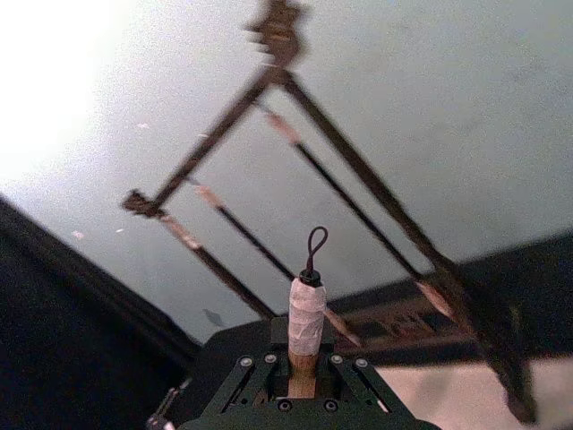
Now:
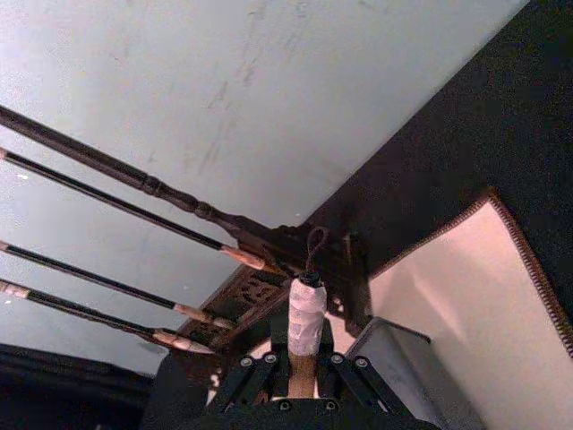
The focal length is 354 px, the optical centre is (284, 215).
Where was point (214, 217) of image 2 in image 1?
[431, 253]
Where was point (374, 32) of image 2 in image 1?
out of view
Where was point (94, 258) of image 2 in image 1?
[217, 224]
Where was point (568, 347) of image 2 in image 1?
out of view
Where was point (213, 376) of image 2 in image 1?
hidden
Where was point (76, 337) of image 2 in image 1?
[155, 282]
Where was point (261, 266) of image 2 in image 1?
[448, 313]
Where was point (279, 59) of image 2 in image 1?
[510, 121]
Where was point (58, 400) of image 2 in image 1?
[118, 330]
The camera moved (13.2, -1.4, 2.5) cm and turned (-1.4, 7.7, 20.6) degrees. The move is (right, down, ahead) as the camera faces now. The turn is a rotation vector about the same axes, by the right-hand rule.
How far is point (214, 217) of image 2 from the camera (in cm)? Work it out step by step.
Match in image 1: (431, 253)
Lens distortion: small
Corrected for the turn = (431, 253) rotated by (1.4, -7.7, -20.6) degrees = (381, 200)
Parallax in x = 381 − 214 = 167 px
Pixels from centre = 381 − 284 = 97 px
Depth = (focal length × move right − pixels from centre × move ahead) / parallax = (354 × 13.2 − 97 × 2.5) / 167 = (4672.8 − 242.5) / 167 = 4430.3 / 167 = 26.5 cm
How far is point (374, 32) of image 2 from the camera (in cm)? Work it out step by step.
Match in image 1: out of view, so can't triangulate
Depth ≈ 31.7 cm
